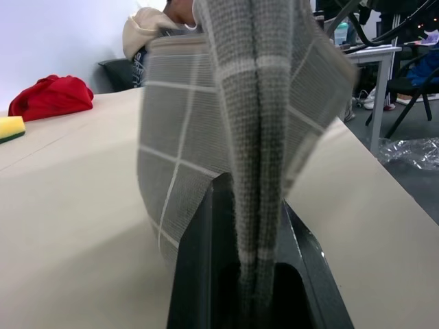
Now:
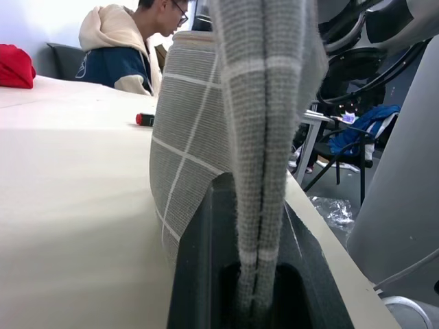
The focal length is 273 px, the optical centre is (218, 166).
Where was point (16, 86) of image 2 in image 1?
[80, 109]
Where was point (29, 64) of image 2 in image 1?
[85, 87]
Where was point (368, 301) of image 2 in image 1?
out of view
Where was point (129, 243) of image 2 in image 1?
hidden
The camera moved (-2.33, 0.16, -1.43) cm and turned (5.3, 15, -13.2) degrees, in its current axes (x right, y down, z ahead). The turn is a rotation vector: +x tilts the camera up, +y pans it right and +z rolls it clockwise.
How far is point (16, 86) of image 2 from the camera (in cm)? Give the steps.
Same point in image 1: (80, 109)
Lens distortion: small
Corrected for the turn = (80, 109) rotated by (-5.3, -15, 13.2) degrees = (-3, 83)
Parallax in x = -3 - 16 = -19 px
Pixels from centre = -3 - 218 = -221 px
Depth = (focal length × move right - pixels from centre × move ahead) / parallax = (273 × (-2.33) - (-221) × (-1.43)) / (-19) = (-636.09 - 316.03) / (-19) = -952.12 / (-19) = 50.1 cm
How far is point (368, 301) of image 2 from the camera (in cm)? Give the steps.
Same point in image 1: out of view, so can't triangulate
Depth by eye ≈ 16.3 cm
